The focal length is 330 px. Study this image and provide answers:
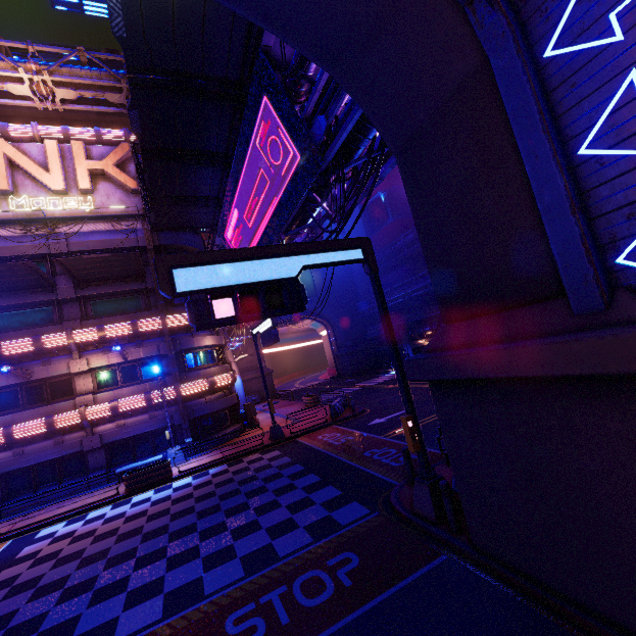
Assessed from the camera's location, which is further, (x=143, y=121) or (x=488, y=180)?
(x=143, y=121)

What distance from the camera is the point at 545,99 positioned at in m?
4.36

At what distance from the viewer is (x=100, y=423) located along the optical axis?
791 inches

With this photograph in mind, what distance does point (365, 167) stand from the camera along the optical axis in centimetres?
1122

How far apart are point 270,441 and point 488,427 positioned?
16.6m

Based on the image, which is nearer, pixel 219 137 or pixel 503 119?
pixel 503 119

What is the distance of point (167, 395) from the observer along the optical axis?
20899mm

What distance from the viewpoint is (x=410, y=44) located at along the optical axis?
570 cm

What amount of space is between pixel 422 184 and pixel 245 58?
32.2 ft

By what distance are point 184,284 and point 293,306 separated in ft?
7.87

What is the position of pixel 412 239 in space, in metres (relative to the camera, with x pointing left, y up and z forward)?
(-12.46, 10.27, 42.88)

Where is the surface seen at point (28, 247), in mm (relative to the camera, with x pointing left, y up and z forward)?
(18021, 4366, 20314)

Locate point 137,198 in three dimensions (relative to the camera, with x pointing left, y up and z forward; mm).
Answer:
(12317, 8132, 22310)

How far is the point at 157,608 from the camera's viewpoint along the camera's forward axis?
7359mm

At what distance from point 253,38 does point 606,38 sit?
11068 millimetres

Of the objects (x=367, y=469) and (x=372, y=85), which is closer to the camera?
(x=372, y=85)

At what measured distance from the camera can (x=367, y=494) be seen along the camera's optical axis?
34.1ft

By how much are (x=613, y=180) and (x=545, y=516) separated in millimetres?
4836

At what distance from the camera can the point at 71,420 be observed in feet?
61.7

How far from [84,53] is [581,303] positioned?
28.6 metres

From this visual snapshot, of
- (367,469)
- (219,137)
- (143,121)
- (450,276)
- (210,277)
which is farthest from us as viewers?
(219,137)

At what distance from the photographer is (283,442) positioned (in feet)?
65.0

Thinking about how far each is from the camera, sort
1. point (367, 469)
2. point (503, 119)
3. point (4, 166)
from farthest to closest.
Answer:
point (4, 166), point (367, 469), point (503, 119)
